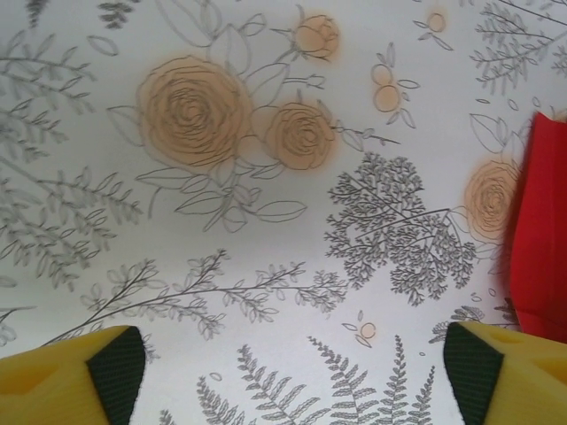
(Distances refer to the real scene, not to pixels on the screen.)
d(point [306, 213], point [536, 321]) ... 14.1cm
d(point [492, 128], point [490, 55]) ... 3.4cm
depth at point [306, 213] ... 14.1cm
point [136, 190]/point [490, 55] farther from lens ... point [490, 55]
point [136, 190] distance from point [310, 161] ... 6.7cm
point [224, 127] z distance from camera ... 12.9cm
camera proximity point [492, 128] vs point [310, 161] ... point [310, 161]
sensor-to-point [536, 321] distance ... 17.9cm
